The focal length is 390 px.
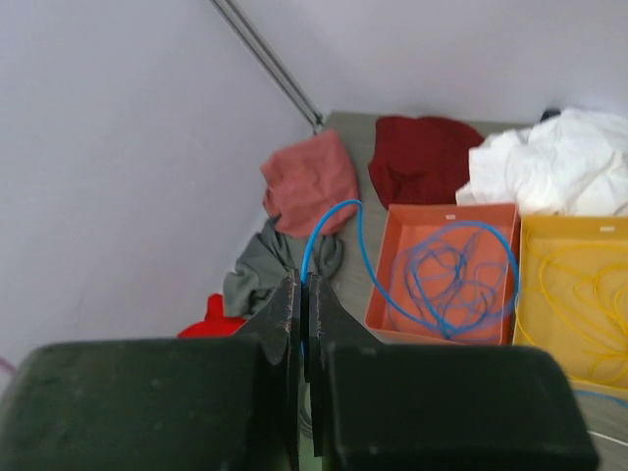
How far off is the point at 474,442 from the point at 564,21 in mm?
563

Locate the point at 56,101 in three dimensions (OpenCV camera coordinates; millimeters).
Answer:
(-385, -199, 566)

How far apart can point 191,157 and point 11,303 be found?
14.98 inches

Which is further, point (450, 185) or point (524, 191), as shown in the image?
point (450, 185)

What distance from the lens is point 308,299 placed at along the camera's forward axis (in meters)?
0.11

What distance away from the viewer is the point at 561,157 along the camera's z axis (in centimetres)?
49.8

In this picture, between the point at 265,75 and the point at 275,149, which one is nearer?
the point at 265,75

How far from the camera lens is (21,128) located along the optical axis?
21.44 inches

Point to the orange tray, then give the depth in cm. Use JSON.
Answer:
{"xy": [422, 210], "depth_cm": 58.6}

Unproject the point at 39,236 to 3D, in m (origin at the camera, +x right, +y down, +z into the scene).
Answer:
(-0.433, 0.003, 0.597)

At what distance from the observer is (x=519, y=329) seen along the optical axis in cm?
46.2

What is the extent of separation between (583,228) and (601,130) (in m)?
0.13

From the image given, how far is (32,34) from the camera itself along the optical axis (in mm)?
527

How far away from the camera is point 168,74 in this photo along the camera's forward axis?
26.38 inches

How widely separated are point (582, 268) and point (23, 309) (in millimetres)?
823

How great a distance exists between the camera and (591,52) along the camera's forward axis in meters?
0.46

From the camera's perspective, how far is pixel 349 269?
67.3 cm

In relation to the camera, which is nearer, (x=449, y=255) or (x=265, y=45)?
(x=449, y=255)
